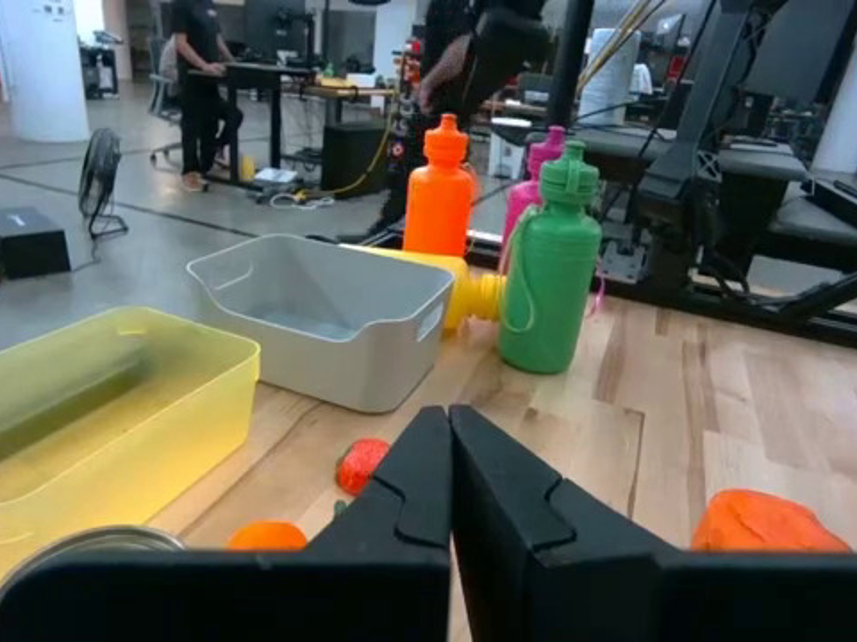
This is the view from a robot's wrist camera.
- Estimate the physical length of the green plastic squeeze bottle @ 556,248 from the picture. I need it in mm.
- 195 mm.
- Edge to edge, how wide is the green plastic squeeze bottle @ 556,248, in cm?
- 6.9 cm.
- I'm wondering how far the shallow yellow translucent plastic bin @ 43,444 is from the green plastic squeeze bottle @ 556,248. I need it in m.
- 0.392 m.
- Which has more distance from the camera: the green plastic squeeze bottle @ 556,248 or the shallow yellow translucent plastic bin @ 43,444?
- The green plastic squeeze bottle.
